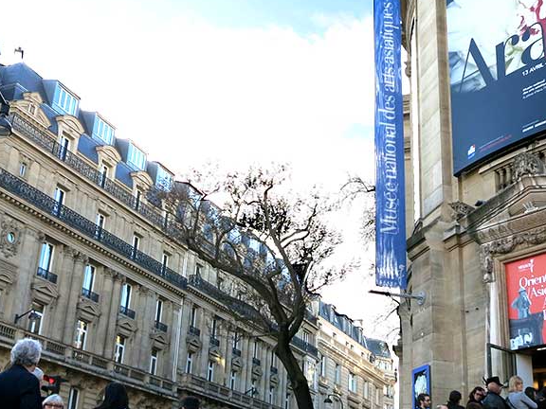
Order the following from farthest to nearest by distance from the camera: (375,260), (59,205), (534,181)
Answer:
(59,205)
(375,260)
(534,181)

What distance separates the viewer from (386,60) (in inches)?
775

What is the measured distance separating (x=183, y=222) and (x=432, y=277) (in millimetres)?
9791

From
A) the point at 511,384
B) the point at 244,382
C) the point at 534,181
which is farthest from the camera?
the point at 244,382

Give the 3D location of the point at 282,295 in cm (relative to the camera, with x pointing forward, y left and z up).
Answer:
(2586, -40, -359)

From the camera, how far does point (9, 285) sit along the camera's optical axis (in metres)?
35.0

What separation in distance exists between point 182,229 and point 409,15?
1117cm

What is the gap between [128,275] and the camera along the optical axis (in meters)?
43.8

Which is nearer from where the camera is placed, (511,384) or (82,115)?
(511,384)

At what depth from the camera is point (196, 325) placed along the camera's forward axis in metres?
50.8

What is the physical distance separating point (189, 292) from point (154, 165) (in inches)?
425

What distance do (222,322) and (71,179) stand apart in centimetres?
1806

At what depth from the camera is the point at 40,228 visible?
3755 centimetres

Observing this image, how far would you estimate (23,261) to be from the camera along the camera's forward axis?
118 feet

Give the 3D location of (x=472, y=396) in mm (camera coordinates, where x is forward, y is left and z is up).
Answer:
(10326, -3182, -3061)

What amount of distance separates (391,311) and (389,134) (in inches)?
348

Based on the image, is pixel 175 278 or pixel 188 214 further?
pixel 175 278

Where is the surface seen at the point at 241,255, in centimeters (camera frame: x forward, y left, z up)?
(2456, 115, -189)

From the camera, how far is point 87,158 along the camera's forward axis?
43.3 meters

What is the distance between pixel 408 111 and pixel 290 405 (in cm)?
4404

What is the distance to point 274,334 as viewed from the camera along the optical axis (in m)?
22.3

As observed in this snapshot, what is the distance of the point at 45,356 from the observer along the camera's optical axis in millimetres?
34702

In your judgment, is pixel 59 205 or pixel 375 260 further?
pixel 59 205
